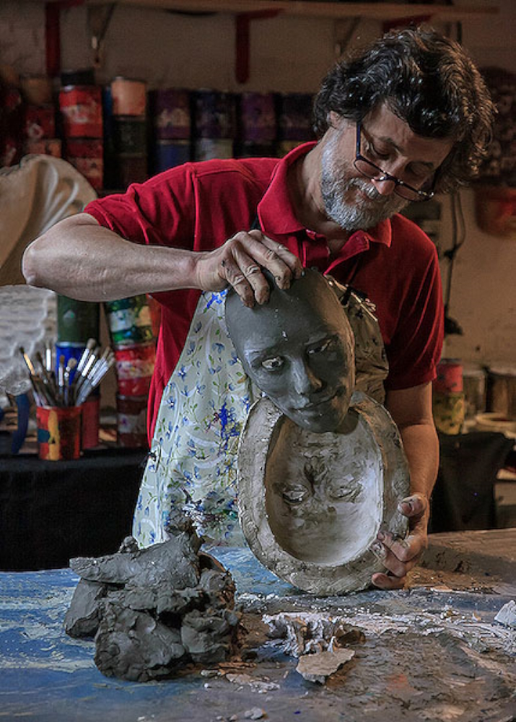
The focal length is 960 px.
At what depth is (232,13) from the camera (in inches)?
171

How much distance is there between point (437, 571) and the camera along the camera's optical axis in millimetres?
2148

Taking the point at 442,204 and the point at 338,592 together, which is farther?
the point at 442,204

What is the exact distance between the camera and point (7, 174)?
3623 mm

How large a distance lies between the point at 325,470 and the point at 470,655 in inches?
20.2

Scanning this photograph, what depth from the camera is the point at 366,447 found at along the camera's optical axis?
1955 mm

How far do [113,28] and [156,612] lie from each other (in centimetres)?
325

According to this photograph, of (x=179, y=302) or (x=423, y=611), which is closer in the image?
(x=423, y=611)

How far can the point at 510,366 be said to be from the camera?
4527 millimetres

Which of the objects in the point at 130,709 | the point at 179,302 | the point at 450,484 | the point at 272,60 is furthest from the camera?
the point at 272,60

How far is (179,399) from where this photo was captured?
2.09m

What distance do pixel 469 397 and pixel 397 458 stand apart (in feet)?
7.52

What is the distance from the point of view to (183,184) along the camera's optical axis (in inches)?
82.1

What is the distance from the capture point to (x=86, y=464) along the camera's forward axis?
10.7 ft

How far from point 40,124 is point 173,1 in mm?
724

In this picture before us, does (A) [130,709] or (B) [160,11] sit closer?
(A) [130,709]

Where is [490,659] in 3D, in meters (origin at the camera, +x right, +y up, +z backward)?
(0.38, -0.49, -1.59)

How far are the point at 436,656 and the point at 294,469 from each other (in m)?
0.51

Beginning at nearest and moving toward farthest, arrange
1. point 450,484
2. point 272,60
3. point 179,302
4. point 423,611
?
point 423,611, point 179,302, point 450,484, point 272,60

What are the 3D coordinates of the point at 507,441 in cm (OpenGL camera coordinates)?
(98, -32, -378)

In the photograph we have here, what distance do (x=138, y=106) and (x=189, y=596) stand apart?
2.67m

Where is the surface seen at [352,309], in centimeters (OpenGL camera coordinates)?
(20, 11, -207)

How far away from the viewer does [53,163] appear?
12.1ft
